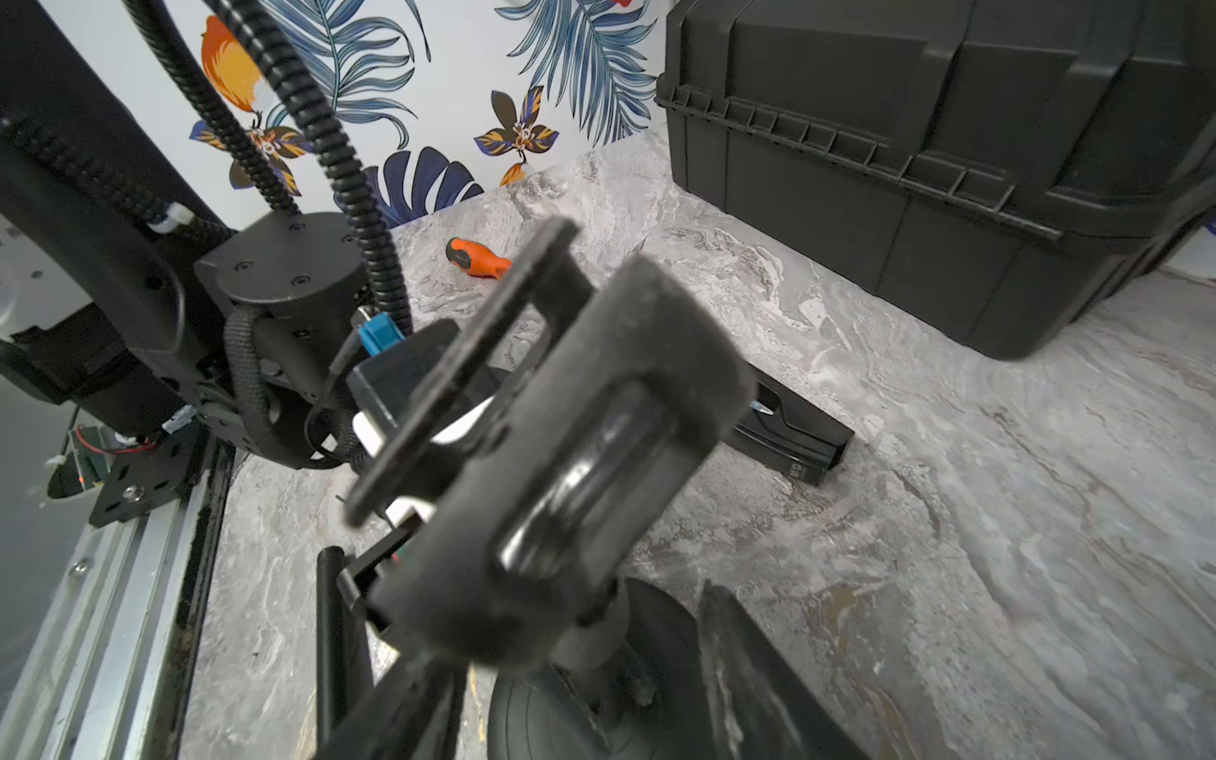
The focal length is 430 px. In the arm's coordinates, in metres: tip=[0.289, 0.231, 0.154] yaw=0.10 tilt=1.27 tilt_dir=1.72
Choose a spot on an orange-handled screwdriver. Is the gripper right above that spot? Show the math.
Orange-handled screwdriver: pixel (470, 254)
Where the gripper would land: (634, 734)
Offset right in the image ≈ -0.154 m
Offset up in the image ≈ 0.389 m
Image right, in the arm's axes = (cos(yaw), sin(yaw)) = (cos(0.10), sin(0.10)) = (0.995, 0.100)
Image up, in the arm's axes = (-sin(yaw), cos(yaw)) = (-0.100, 0.995)
Move = offset right * image right + offset up * image up = -0.154 * (0.995, 0.100) + 0.389 * (-0.100, 0.995) = (-0.192, 0.372) m
New position = tip + move = (0.289, 0.231) + (-0.192, 0.372) = (0.097, 0.603) m
Length of the move = sqrt((-0.192)^2 + 0.372^2) = 0.419 m
Lined up (within 0.02 m)? 0.419 >= 0.02, so no
